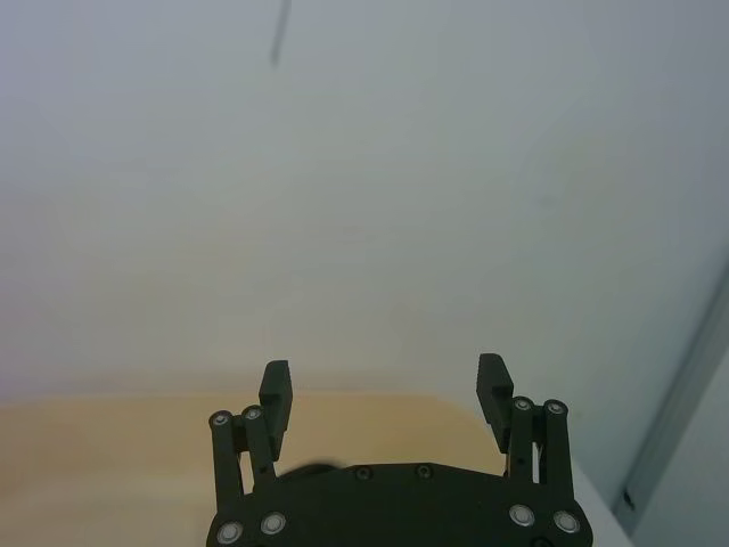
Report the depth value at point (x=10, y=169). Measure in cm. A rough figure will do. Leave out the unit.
30
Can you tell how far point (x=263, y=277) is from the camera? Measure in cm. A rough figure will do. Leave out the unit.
35
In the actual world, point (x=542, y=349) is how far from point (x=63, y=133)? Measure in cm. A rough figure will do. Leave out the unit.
43
